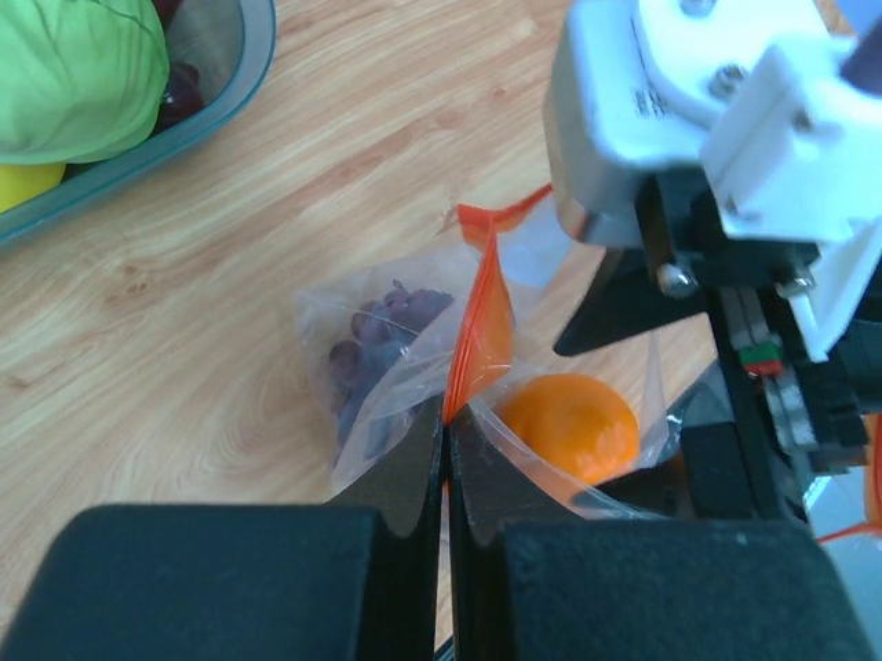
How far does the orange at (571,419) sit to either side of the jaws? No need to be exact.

Roughly 64 mm right for the orange at (571,419).

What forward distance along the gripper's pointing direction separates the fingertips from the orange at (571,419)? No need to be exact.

It's 68 mm.

